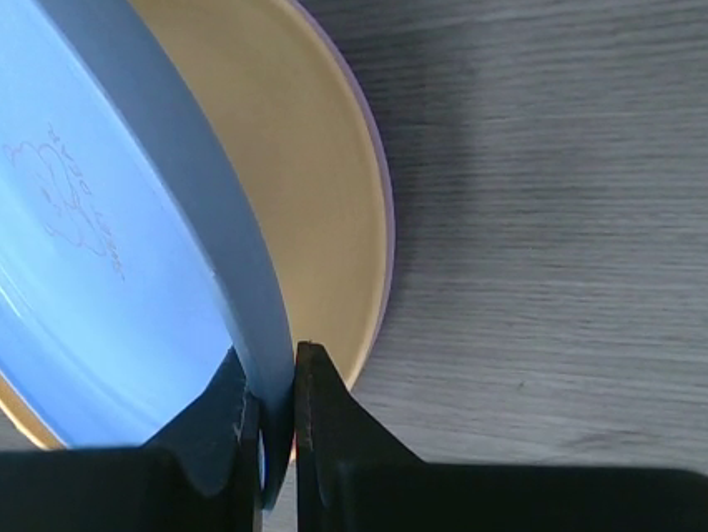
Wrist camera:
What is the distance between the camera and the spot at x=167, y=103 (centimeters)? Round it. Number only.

9

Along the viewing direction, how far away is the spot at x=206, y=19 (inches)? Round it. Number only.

8

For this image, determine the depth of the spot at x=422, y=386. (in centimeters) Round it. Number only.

23

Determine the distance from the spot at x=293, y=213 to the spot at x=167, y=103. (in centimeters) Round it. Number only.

13

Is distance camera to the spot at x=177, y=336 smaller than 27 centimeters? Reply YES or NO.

YES

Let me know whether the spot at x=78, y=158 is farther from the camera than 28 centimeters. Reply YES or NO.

NO

